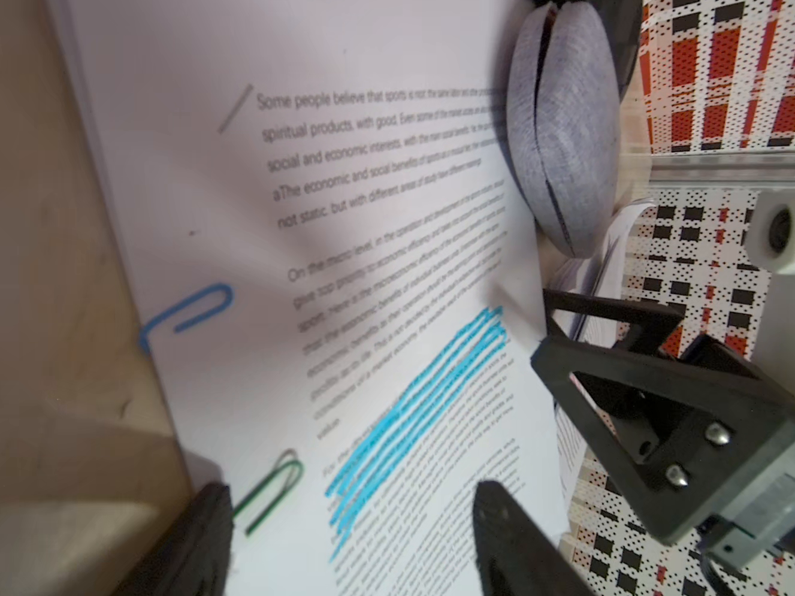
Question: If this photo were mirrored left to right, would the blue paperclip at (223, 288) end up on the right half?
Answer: yes

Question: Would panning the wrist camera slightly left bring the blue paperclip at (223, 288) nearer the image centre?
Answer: yes

